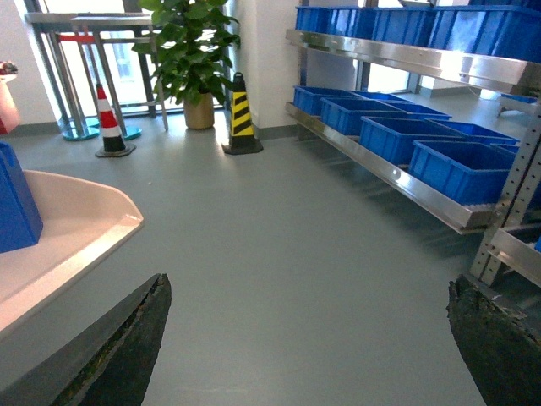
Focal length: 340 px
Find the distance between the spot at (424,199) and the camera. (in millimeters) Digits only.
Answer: 1549
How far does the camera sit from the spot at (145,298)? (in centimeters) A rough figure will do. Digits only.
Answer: 8
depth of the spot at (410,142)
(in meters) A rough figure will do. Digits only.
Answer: 1.73
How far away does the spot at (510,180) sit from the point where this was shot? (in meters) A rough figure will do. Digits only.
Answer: 1.30
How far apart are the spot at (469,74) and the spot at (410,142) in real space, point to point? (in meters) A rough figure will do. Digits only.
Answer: 0.52
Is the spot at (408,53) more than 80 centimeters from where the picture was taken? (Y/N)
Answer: Y
